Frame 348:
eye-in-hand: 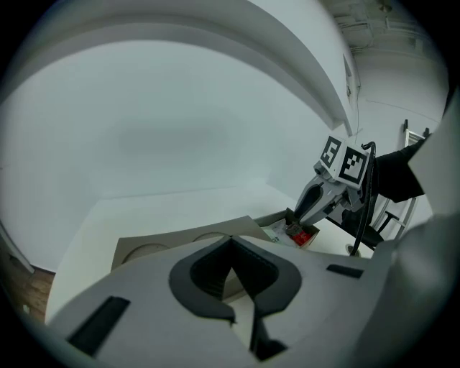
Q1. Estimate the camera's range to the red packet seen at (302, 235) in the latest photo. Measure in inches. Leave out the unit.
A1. 8.8

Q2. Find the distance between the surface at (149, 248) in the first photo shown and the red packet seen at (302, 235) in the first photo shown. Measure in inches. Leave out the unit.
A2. 12.3

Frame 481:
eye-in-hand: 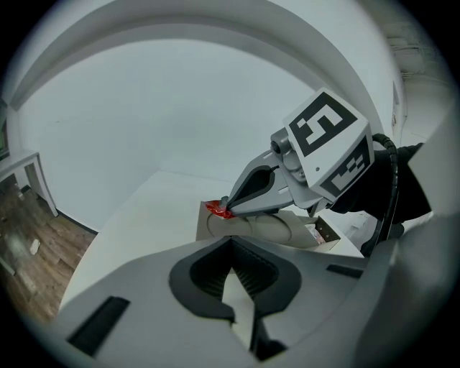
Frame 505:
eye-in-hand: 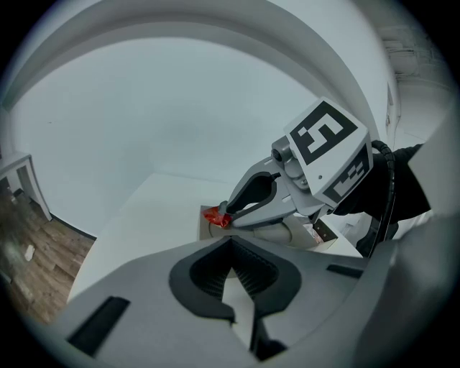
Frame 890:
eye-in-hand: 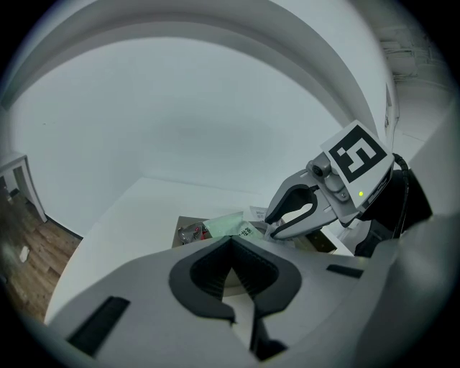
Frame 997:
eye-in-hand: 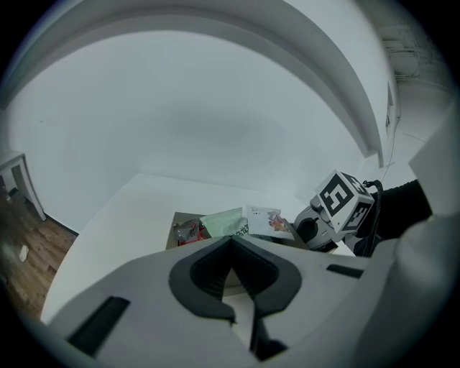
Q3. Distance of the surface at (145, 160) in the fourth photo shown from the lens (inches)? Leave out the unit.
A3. 13.9

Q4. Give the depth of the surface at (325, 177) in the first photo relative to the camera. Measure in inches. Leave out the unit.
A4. 6.9

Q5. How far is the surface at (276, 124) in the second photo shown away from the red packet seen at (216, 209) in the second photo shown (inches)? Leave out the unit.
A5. 17.4

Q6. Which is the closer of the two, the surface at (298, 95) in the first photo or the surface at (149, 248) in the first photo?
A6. surface at (149, 248) in the first photo

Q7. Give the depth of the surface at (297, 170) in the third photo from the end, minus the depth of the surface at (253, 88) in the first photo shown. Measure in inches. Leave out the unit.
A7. -10.3

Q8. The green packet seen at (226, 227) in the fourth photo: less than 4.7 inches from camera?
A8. no

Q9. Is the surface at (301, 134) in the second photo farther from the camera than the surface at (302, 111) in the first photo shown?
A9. no

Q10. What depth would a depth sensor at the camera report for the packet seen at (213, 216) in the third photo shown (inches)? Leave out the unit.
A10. 6.4

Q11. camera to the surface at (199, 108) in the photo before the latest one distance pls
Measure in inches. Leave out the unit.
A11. 12.7

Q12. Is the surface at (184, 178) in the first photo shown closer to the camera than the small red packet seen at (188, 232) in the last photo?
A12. no

